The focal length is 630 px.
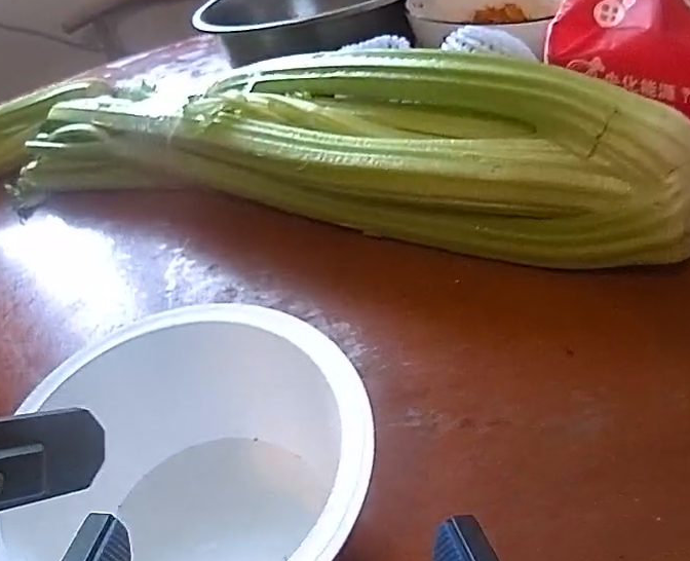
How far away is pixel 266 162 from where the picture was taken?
0.276m

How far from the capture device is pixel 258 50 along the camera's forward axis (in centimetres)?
37.9

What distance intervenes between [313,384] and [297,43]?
26.1cm

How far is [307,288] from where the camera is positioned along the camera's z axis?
10.45 inches

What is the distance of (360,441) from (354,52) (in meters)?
0.198

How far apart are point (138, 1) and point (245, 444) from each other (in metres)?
1.161

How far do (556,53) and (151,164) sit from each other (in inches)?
8.52

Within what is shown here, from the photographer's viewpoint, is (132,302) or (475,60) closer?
(475,60)

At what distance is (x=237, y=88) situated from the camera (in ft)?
1.020

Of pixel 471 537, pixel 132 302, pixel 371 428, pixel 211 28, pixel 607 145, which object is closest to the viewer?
pixel 471 537

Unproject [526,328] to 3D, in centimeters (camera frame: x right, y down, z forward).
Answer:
(6.7, 1.6, 22.7)

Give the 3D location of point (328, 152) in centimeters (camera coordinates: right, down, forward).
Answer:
(-0.6, -5.3, 25.9)

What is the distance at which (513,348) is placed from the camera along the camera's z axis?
22.0 cm

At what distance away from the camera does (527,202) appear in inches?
9.02

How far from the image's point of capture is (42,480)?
11.5 centimetres

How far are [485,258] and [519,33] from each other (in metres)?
0.134

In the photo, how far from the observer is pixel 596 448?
0.183 meters

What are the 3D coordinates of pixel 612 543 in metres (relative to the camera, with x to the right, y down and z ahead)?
(0.078, 0.072, 0.159)

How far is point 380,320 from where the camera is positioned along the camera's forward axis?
0.797 feet

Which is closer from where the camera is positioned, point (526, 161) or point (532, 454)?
point (532, 454)

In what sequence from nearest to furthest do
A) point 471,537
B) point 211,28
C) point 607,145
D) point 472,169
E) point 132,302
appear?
1. point 471,537
2. point 607,145
3. point 472,169
4. point 132,302
5. point 211,28

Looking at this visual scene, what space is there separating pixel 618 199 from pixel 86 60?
125.3cm

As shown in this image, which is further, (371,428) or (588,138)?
(588,138)
